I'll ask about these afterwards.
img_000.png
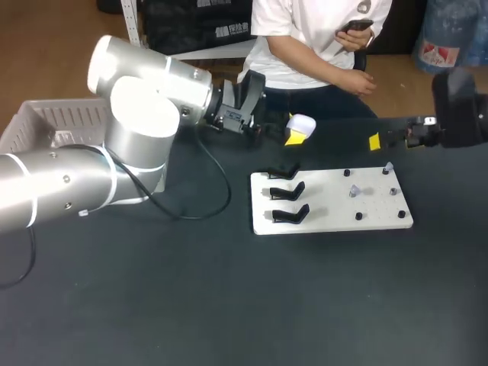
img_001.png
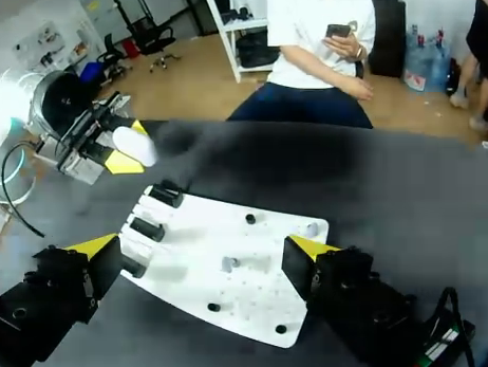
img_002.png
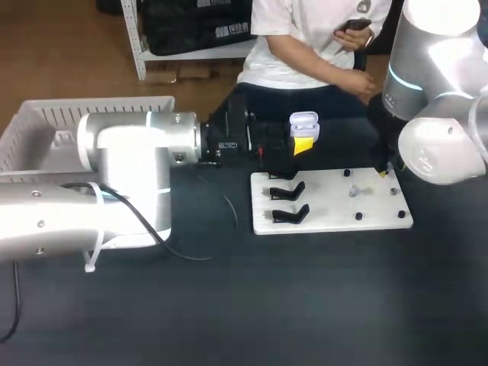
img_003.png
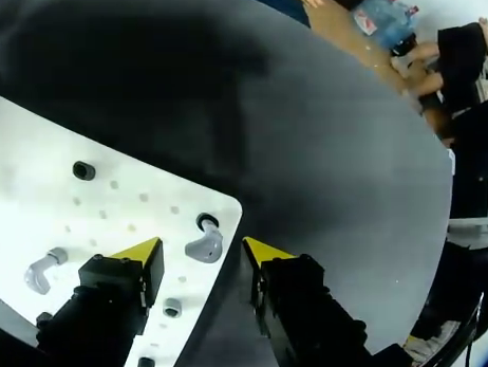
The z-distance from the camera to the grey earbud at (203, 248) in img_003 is 10.1 cm.
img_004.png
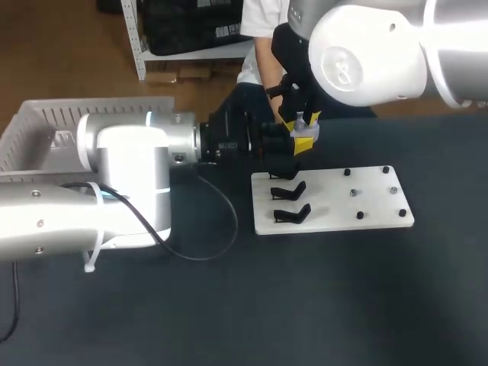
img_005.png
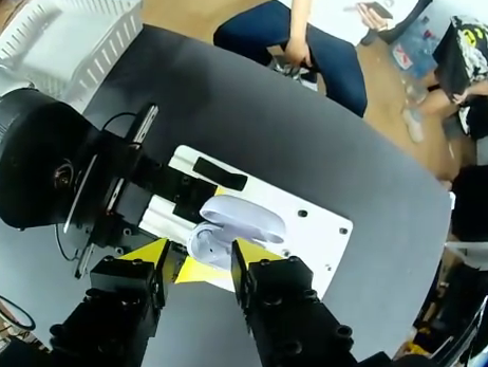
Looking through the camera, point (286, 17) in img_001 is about 70.1 cm away.
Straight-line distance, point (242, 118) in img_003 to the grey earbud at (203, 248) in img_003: 9.3 cm.
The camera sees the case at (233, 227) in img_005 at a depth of 12.2 cm.
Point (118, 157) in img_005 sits 11.9 cm from the camera.
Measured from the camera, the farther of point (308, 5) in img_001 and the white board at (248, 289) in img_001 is point (308, 5) in img_001.
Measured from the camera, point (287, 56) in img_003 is 16.8 cm away.
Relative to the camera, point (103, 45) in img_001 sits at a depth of 345.8 cm.
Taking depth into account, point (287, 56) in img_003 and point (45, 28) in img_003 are 22.8 cm apart.
